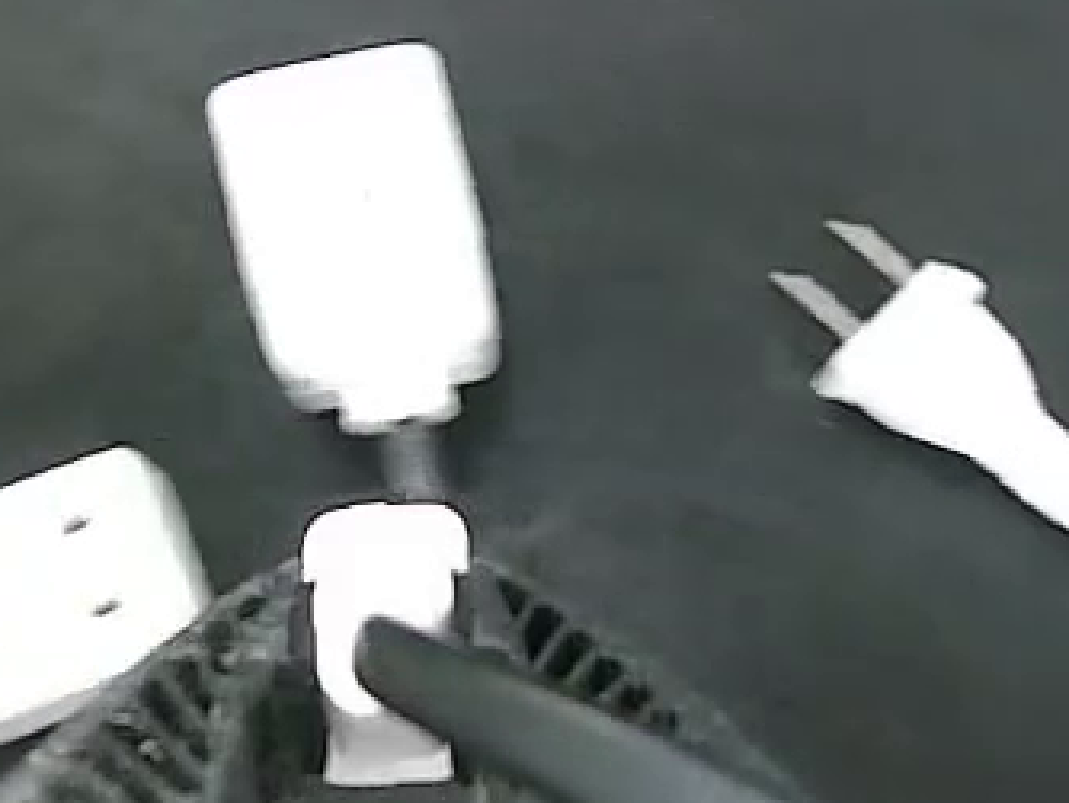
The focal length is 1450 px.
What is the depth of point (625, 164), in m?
0.23
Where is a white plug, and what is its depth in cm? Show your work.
Position in the image: (340, 155)
Edge pixels: (242, 268), (480, 219)
Size in pixels = sqrt((480 - 242)^2 + (268 - 219)^2) = 243 px
Real size: about 3.5 cm
Distance = focal length * real size / size in pixels = 1450 * 3.5 / 243 = 20.9 cm
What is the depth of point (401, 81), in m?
0.22
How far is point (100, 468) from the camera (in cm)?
20.1
